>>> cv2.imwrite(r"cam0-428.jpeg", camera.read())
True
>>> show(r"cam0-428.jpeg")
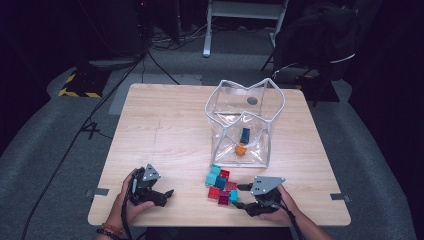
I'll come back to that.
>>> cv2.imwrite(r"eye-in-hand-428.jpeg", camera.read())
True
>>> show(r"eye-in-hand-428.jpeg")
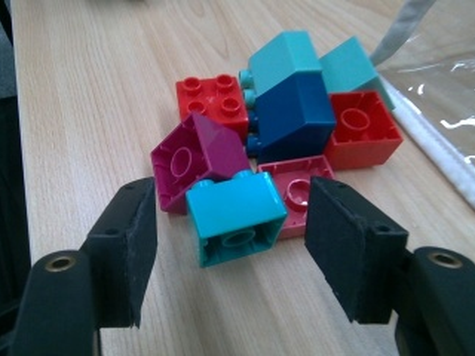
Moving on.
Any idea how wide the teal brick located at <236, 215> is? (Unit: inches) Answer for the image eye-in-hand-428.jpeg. 1.2 inches.
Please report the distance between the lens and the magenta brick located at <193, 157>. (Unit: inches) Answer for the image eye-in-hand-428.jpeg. 5.0 inches.
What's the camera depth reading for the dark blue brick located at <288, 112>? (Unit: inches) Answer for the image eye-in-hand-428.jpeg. 5.6 inches.
